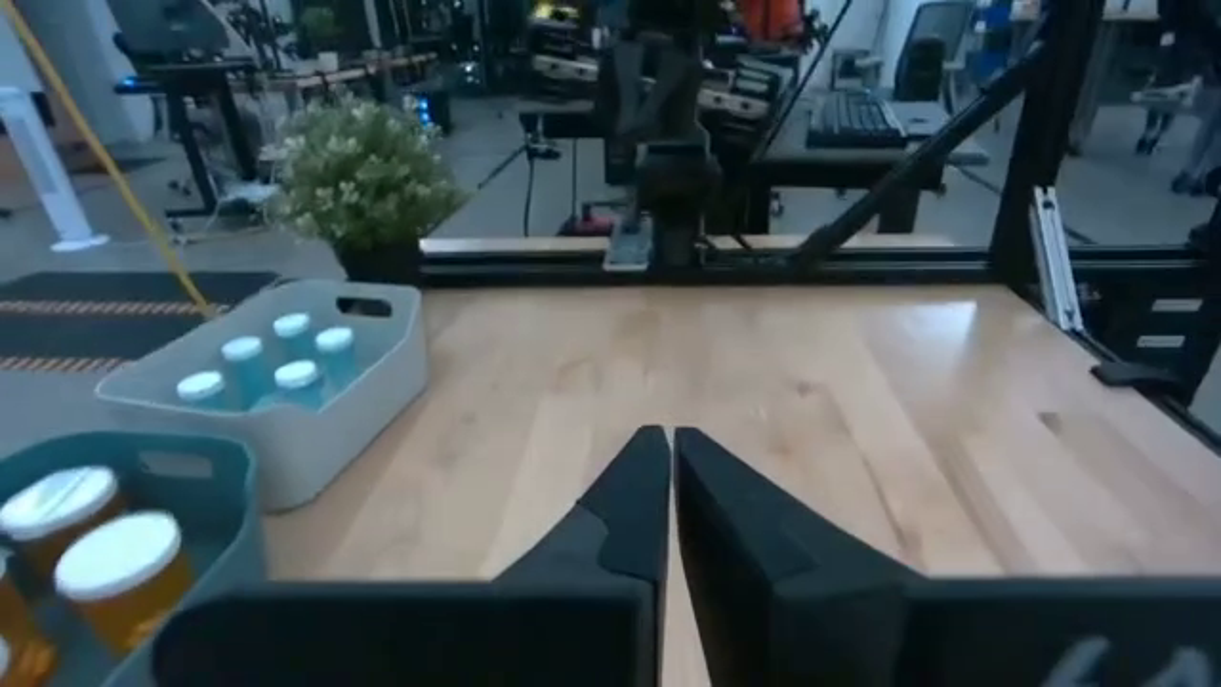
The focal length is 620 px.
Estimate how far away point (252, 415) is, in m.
0.35
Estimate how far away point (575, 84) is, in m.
0.46
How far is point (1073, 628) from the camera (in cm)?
3.6
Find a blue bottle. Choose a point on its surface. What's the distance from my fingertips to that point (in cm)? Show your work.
Where the fingertips would meet: pixel (673, 457), depth ≈ 11.0 cm
Blue bottle: pixel (243, 353), depth ≈ 45.6 cm
Ahead = object depth − fingertip depth = 45.6 − 11.0 = 34.6 cm
Right of the fingertips ≈ -28.7 cm
Down from the fingertips ≈ -1.6 cm
Total distance = √(ahead² + right² + down²) = √(34.6² + (-28.7)² + (-1.6)²) = 45.0 cm
